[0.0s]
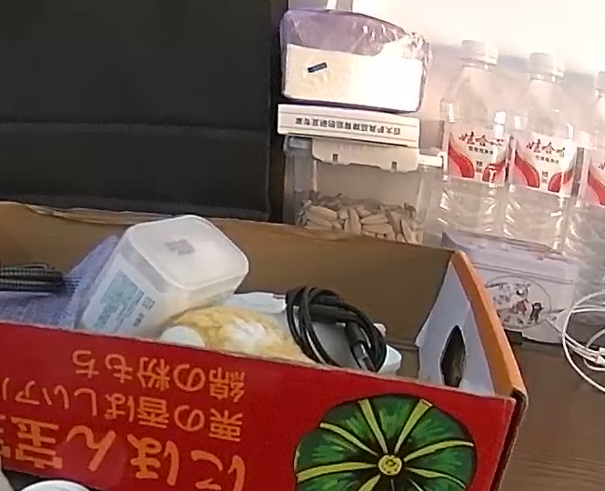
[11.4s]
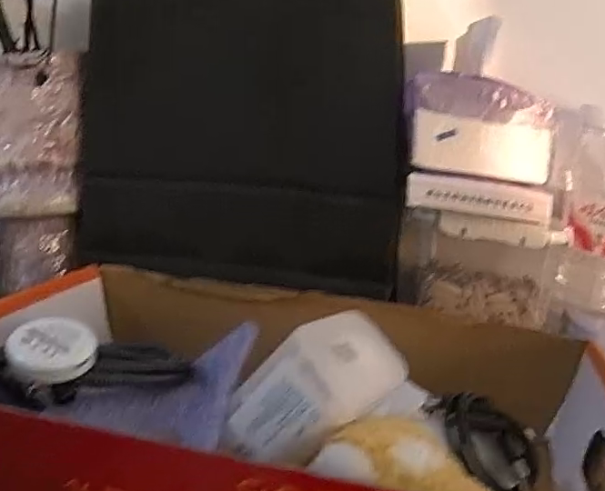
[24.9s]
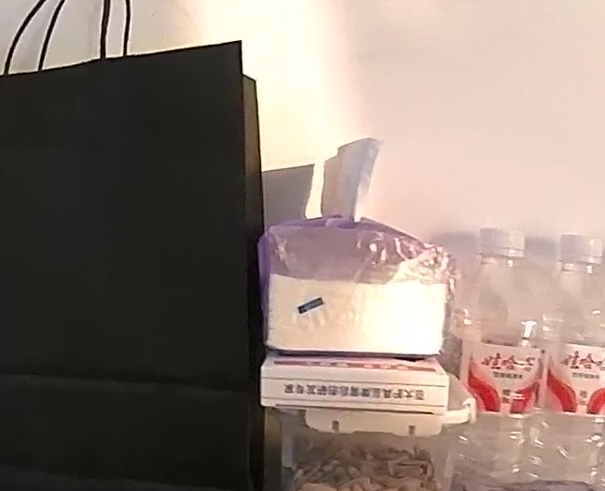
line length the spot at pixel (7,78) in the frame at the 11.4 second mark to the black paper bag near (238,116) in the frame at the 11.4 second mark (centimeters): 20
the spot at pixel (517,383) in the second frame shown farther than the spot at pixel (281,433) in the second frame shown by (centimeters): 14
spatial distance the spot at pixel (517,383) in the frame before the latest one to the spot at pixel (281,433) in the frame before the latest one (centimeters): 20
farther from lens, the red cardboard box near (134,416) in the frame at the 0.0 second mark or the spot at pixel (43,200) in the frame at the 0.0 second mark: spot at pixel (43,200) in the frame at the 0.0 second mark
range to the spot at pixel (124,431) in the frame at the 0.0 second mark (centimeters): 22
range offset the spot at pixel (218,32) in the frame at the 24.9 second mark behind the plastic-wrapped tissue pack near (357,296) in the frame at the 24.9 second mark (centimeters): 14
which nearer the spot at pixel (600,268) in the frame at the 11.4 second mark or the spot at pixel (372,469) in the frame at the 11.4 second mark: spot at pixel (372,469) in the frame at the 11.4 second mark
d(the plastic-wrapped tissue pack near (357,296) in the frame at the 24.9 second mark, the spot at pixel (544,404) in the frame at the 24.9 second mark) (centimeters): 18
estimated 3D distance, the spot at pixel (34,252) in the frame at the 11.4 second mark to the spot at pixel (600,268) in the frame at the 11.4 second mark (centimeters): 49
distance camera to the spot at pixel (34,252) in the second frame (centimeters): 57
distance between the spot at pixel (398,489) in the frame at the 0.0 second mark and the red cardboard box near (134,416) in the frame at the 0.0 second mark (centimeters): 9
